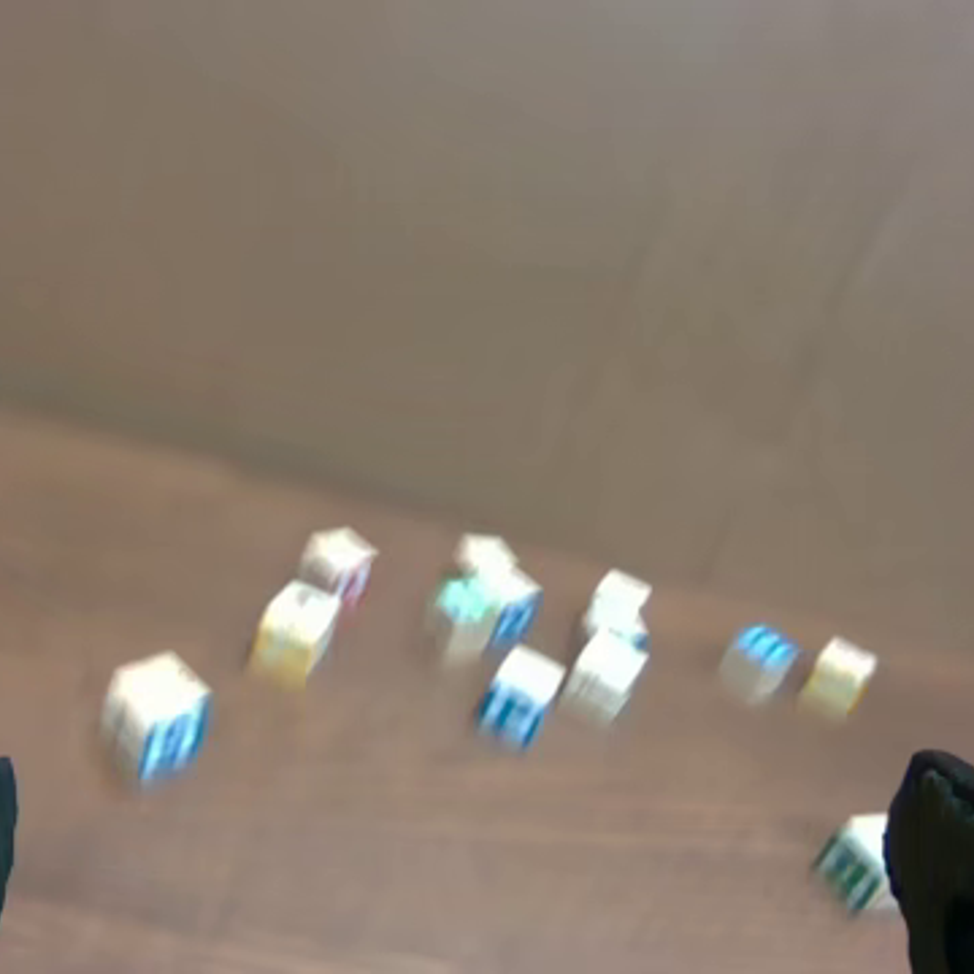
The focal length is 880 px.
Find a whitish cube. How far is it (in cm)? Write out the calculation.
Position in the image: (158, 693)
Endpoints: (113, 673), (193, 754)
Size in pixels = √((193 - 113)² + (754 - 673)²) = 114 px
Real size ≈ 4.8 cm
Depth = focal length · real size / size in pixels = 880 · 4.8 / 114 = 37.1 cm
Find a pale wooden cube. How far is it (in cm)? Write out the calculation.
Position in the image: (301, 612)
Endpoints: (274, 681), (315, 589)
Size in pixels = √((315 - 274)² + (681 - 589)²) = 101 px
Real size ≈ 5.0 cm
Depth = focal length · real size / size in pixels = 880 · 5.0 / 101 = 43.6 cm
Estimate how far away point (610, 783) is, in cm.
44.0
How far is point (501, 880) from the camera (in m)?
0.363
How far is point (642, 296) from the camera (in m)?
0.601
